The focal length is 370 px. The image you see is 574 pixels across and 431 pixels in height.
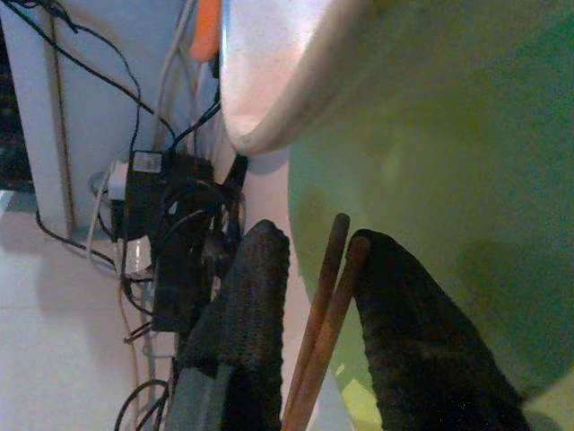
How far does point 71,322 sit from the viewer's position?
552 mm

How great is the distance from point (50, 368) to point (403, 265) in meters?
0.588

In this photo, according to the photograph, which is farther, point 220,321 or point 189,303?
point 189,303

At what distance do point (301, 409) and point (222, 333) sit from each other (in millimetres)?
56

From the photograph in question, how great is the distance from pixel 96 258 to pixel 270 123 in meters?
0.641

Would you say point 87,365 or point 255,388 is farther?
point 87,365

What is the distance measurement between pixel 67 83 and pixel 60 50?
0.159 ft

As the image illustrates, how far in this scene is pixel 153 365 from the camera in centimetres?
53.8

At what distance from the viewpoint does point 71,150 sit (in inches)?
20.52

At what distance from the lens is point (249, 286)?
73 millimetres

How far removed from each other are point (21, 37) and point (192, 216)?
266 mm

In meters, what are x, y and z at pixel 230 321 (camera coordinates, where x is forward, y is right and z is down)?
(0.067, -0.010, 0.018)

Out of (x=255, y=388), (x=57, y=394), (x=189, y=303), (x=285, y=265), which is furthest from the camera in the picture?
(x=57, y=394)

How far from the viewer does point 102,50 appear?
42.0 cm

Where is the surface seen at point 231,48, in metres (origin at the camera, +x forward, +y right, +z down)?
(0.125, -0.019, -0.061)

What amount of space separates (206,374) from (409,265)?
5.0 centimetres

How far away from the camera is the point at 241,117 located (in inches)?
4.12

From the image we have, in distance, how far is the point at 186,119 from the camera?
19.94 inches

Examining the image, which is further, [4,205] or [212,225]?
[4,205]

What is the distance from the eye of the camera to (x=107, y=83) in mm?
452

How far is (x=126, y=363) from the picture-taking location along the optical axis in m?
0.542

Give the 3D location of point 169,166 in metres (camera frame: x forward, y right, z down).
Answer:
(0.498, -0.162, -0.077)

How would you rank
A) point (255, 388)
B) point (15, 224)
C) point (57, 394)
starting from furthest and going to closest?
point (15, 224), point (57, 394), point (255, 388)
